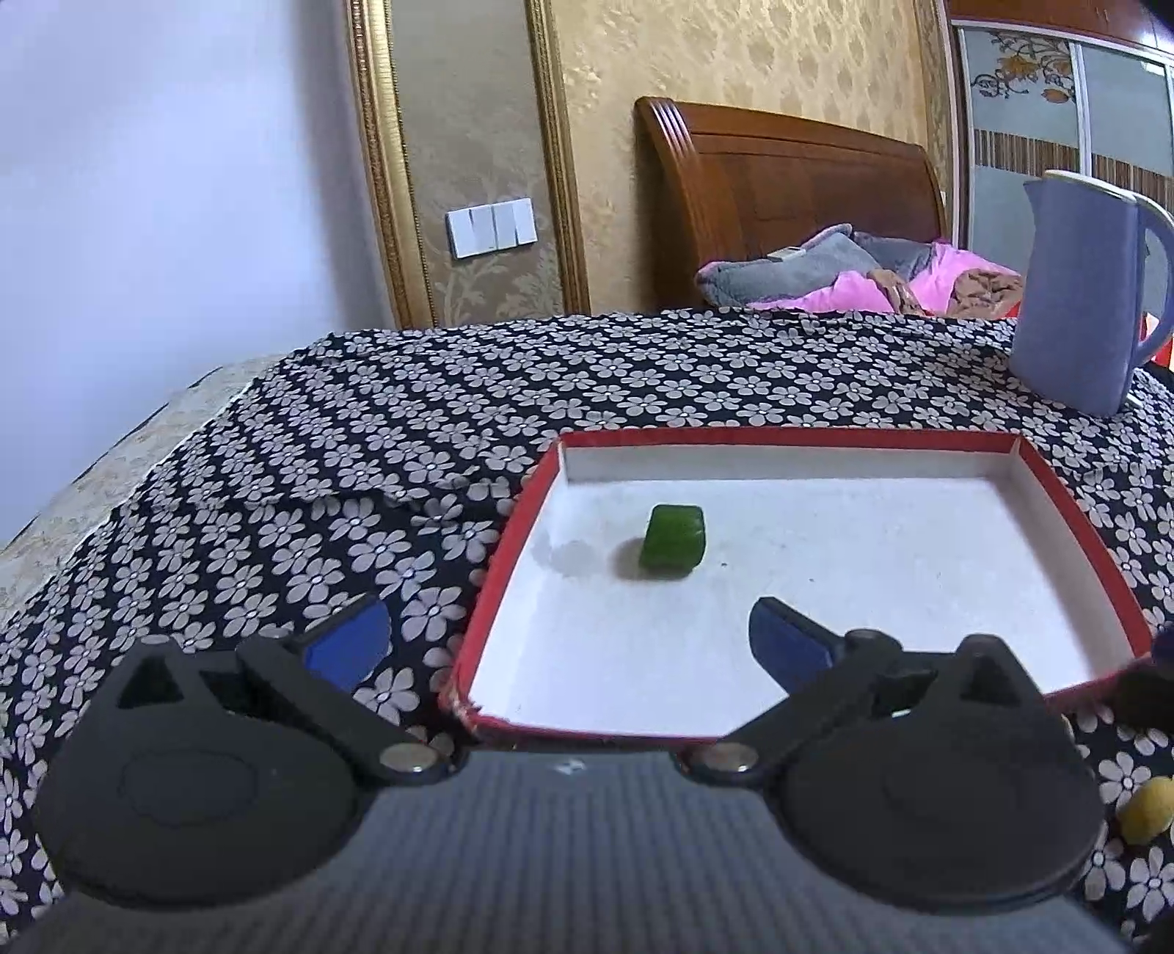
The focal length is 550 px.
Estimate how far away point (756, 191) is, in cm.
121.2
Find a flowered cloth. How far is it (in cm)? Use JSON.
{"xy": [367, 456], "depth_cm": 42.0}
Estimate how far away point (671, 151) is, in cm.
104.3
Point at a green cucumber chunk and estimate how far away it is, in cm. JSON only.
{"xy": [672, 541], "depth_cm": 25.8}
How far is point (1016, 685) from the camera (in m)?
0.061
